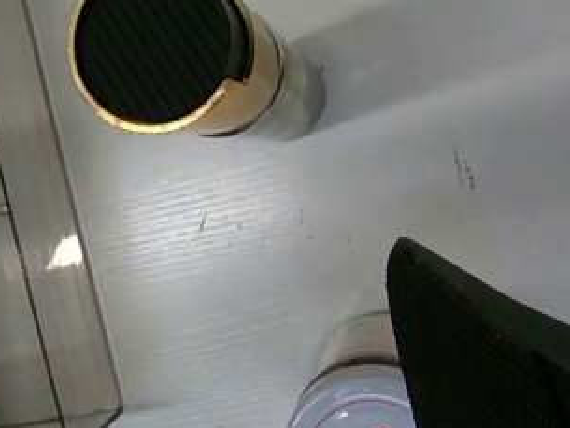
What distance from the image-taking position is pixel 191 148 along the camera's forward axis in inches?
13.41

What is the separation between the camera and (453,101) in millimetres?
320

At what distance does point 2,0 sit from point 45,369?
187 mm

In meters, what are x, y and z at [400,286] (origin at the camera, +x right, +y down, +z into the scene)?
(0.021, 0.013, 0.142)

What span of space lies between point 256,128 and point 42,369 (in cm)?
19.7

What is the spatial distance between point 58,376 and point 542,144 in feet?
0.816

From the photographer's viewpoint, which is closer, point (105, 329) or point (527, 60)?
point (527, 60)

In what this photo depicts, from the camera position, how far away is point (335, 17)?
0.325 meters

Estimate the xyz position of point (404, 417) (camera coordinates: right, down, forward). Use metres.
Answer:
(0.036, 0.063, 0.239)

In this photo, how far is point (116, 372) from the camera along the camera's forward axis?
35.6cm

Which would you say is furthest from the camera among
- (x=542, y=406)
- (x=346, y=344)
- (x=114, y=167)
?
(x=114, y=167)

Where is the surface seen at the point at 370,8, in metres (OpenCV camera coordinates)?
(0.037, -0.090, 0.322)

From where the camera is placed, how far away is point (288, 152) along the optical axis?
33.4 centimetres

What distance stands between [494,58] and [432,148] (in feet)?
0.148

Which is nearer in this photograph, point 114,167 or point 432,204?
point 432,204

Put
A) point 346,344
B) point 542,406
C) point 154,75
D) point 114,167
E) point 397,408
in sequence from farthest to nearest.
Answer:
point 114,167 → point 346,344 → point 397,408 → point 154,75 → point 542,406

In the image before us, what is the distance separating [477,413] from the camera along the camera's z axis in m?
0.106

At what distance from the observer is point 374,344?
0.906 ft

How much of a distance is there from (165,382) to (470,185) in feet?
0.546

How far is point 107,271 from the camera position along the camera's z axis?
35.2 cm

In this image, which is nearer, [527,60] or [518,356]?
[518,356]

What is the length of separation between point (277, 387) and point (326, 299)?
0.047 m

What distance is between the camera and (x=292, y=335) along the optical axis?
34.0cm
